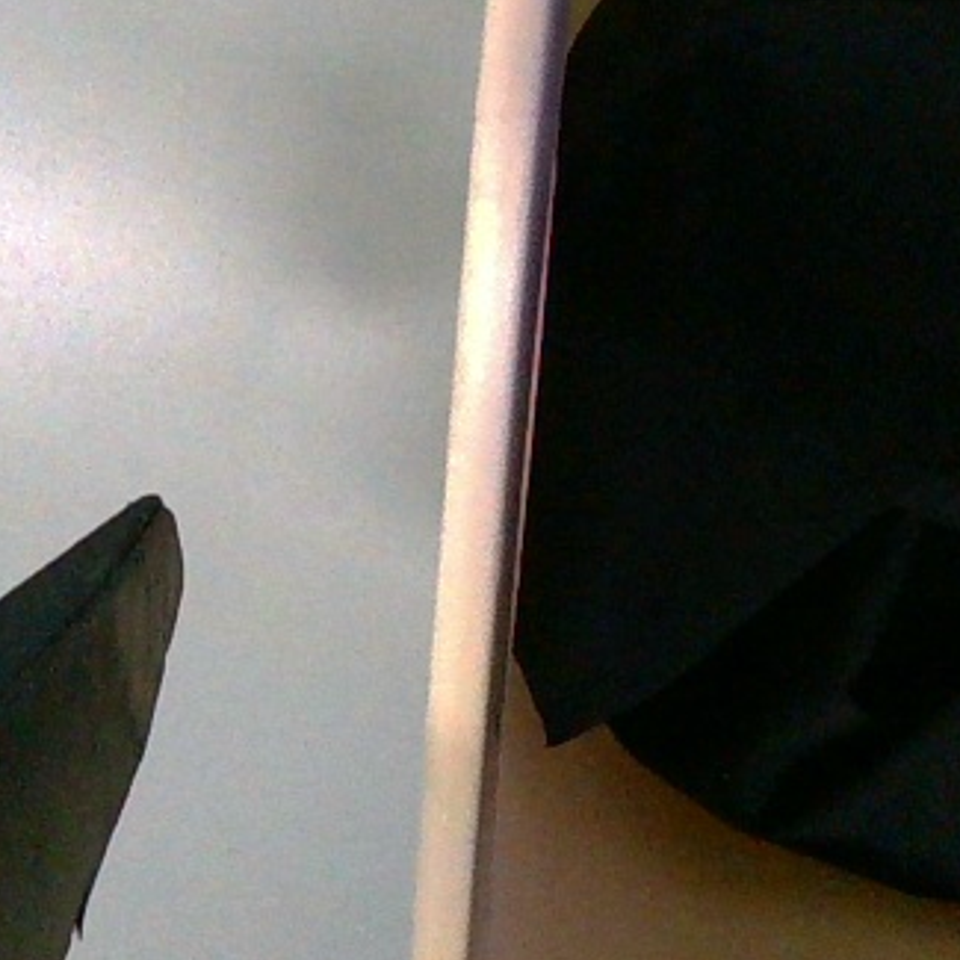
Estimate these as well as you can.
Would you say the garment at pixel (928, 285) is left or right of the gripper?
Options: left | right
right

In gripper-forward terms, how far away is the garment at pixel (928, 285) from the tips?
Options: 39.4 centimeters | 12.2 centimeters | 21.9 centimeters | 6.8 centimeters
12.2 centimeters

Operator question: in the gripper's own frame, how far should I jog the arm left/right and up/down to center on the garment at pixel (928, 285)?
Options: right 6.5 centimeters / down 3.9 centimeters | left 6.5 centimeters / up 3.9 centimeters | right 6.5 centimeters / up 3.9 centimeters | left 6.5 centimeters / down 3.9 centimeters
right 6.5 centimeters / down 3.9 centimeters

